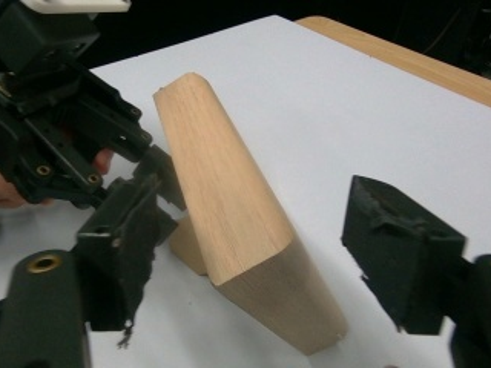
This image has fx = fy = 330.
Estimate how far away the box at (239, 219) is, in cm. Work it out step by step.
Physical size ≈ 3.0 cm
Edges: (198, 244), (275, 199)
Apparent size = sqrt((275 - 198)^2 + (244 - 199)^2) = 89 px
Depth = focal length * physical size / apparent size = 330 * 3.0 / 89 = 11.1 cm
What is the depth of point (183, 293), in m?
0.218
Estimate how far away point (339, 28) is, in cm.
54.9
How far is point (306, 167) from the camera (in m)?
0.295
